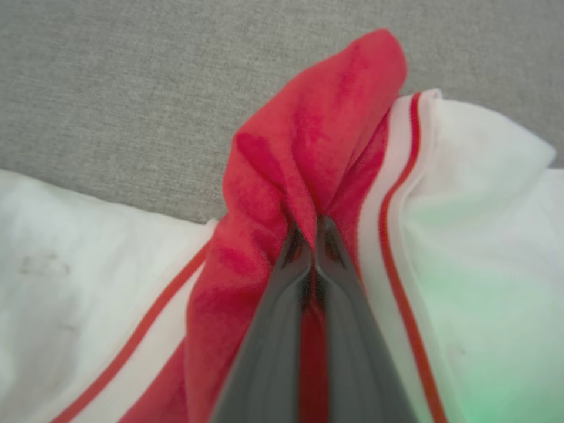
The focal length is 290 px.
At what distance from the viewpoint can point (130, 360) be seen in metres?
0.099

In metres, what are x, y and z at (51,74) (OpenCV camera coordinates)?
(-0.092, -0.055, 0.118)

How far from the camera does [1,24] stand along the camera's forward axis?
0.124 metres

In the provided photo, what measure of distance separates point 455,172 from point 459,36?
0.076 meters

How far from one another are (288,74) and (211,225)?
0.071 meters

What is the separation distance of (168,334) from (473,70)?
173mm

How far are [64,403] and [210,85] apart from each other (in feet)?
0.407

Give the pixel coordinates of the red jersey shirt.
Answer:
(312, 130)

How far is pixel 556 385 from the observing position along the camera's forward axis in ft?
0.319

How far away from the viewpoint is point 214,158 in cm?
11.1

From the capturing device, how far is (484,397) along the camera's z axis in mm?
98

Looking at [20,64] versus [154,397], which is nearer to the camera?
[154,397]

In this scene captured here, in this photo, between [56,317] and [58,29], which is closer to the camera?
[56,317]

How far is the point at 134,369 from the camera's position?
0.322ft

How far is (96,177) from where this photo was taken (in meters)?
0.109

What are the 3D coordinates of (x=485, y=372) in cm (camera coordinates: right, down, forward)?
(7.7, 6.1, 10.0)

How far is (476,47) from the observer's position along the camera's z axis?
0.130 m
